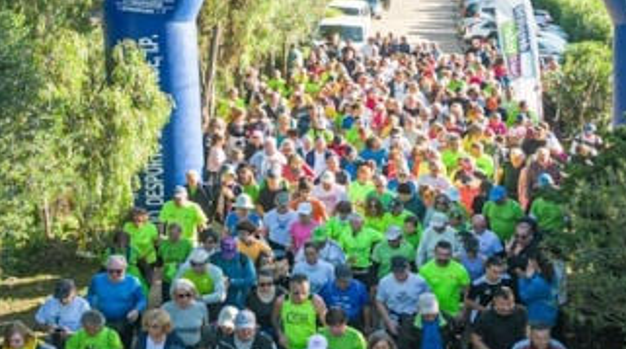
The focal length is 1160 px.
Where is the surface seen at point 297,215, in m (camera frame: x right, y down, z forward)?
(-0.17, 0.44, 12.48)

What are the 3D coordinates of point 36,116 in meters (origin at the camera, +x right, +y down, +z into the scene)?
(-2.70, -0.57, 11.46)

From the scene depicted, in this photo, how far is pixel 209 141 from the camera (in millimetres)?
17580

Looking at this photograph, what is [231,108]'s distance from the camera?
21.4 metres

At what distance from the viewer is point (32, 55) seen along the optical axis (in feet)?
38.1

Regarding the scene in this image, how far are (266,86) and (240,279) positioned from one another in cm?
1451

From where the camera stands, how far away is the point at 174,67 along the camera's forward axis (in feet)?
49.5

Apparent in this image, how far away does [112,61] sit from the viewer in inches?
564

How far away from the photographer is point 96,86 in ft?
45.8

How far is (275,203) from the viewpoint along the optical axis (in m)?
13.0

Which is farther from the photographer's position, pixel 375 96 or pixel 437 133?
pixel 375 96

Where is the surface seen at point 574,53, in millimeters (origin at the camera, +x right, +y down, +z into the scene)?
(5966, -2761, 26445)

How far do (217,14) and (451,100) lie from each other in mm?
5041

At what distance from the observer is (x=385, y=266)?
11.4m

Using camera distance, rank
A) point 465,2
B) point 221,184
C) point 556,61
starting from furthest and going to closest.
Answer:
point 465,2, point 556,61, point 221,184

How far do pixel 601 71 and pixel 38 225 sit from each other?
1213cm

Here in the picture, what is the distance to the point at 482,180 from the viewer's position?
14.3 m

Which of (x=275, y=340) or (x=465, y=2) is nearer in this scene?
(x=275, y=340)

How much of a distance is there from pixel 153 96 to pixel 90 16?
62.6 inches

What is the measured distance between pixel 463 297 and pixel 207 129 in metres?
8.88

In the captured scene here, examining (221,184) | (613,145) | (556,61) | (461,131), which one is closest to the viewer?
(613,145)

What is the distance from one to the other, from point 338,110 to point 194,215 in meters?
9.28

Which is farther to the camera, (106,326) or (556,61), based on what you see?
(556,61)
